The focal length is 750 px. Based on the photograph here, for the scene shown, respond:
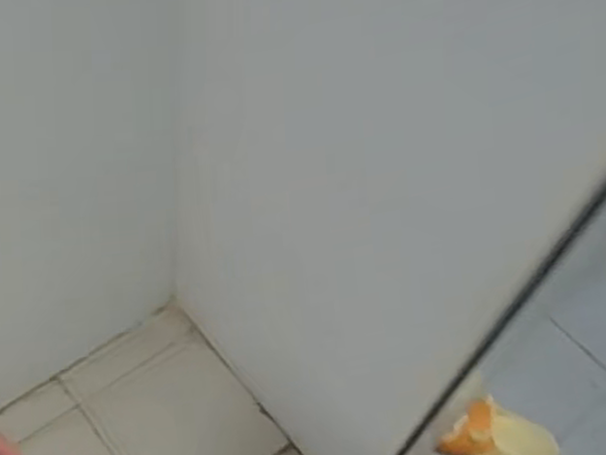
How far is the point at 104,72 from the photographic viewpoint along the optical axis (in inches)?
51.66

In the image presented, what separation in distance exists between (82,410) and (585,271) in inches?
38.52

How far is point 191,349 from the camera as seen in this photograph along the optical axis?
1.42 m

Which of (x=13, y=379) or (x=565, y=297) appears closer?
(x=13, y=379)

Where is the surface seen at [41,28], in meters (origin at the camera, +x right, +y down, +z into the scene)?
(-0.442, -0.336, 1.237)

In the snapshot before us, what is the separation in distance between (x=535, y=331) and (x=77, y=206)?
934mm

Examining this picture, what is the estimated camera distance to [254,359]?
52.61 inches

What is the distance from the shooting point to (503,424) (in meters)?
1.39

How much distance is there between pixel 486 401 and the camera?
1377 mm

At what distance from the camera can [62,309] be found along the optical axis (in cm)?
137.5

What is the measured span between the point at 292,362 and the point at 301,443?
0.19m

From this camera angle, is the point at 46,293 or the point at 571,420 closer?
the point at 46,293

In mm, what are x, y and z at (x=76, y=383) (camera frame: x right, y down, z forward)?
(-428, 294, 1366)

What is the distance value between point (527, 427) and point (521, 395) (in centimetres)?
20.8

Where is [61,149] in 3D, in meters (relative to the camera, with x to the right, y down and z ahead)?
(-0.436, -0.141, 1.320)

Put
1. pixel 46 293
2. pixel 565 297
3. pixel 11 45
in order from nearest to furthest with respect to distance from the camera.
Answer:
pixel 11 45 < pixel 46 293 < pixel 565 297

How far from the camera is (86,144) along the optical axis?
52.70 inches

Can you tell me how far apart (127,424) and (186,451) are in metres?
0.12

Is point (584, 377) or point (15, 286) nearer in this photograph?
point (15, 286)

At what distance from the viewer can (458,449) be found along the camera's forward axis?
1.34 metres

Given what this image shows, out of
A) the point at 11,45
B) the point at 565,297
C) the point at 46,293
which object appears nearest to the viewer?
the point at 11,45

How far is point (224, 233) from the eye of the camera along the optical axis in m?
1.22

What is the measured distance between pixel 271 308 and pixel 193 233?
197 mm
